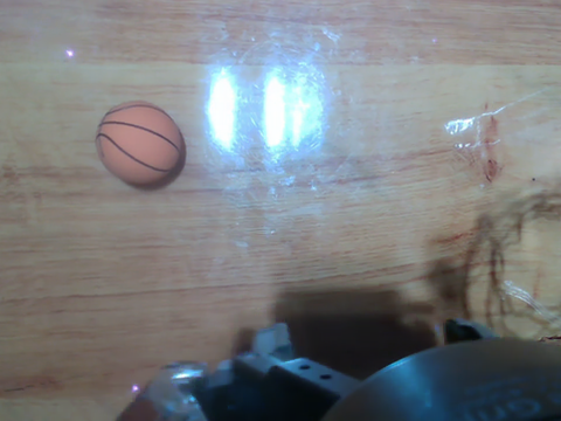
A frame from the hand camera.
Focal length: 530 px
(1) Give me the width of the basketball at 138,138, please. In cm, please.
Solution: 6.1
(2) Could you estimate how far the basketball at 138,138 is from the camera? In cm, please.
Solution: 37.1
